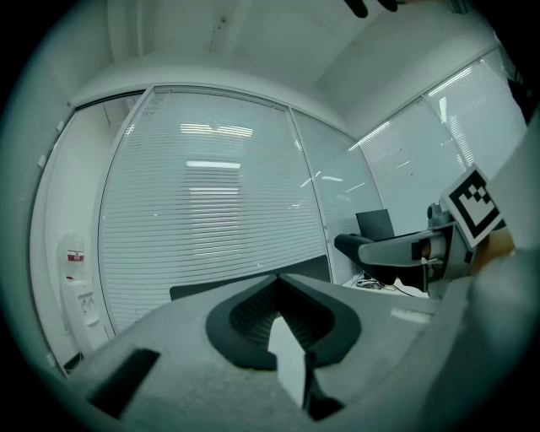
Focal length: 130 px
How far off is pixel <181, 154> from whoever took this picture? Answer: 21.1 inches
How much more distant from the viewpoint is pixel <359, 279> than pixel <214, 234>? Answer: 5.5 inches
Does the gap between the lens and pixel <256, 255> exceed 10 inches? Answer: yes
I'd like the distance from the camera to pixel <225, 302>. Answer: 2.5 inches
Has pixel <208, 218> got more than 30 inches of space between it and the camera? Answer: no
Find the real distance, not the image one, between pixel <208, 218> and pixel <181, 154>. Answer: 14.7 inches
